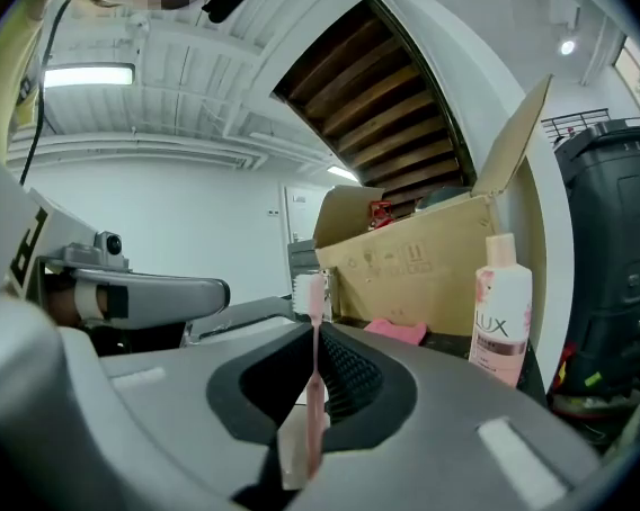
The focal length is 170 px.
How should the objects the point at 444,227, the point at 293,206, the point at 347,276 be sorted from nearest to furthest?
the point at 444,227
the point at 347,276
the point at 293,206

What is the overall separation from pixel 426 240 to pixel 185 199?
2.670 meters

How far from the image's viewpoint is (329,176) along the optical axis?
3.501 meters

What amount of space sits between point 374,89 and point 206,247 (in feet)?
8.708

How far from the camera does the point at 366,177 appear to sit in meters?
2.044

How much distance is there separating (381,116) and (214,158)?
2221 millimetres

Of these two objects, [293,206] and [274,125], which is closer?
[274,125]

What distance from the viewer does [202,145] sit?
1.595 m

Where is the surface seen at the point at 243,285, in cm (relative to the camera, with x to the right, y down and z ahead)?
(-111.0, 44.7, 237.1)

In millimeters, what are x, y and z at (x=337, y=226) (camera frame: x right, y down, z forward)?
(69, -114, 665)

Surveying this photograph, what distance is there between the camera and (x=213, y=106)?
4.408 feet

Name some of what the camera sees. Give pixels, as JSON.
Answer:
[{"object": "pink toothbrush", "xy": [314, 387]}]

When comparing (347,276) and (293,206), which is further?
(293,206)

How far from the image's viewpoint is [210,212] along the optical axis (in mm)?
2098

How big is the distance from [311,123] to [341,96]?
1.440 ft

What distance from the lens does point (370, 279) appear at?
0.436m

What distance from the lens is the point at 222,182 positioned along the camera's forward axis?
219.1cm

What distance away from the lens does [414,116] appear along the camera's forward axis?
3.926ft
